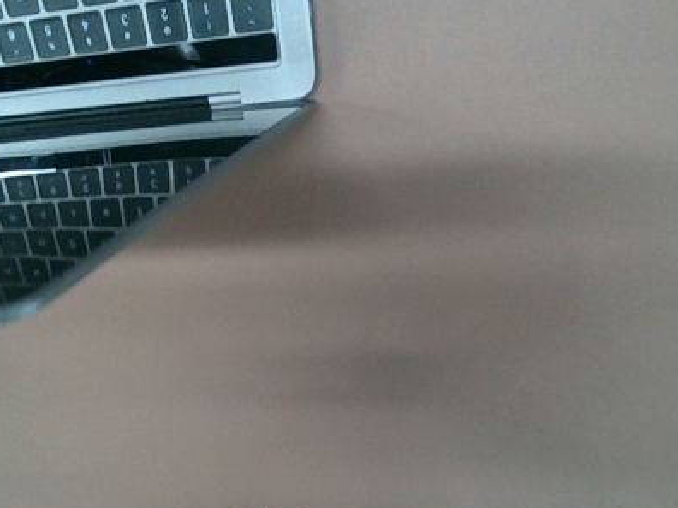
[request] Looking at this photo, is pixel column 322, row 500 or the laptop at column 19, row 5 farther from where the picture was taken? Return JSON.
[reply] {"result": "pixel column 322, row 500"}
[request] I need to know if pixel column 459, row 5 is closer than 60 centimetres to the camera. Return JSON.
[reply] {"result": true}
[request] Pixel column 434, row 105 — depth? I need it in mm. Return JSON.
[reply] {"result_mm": 282}
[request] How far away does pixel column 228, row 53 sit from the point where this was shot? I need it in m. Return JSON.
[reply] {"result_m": 0.284}
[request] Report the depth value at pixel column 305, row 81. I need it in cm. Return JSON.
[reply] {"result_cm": 28.2}
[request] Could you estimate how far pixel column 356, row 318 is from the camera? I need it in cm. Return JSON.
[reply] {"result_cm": 32.2}
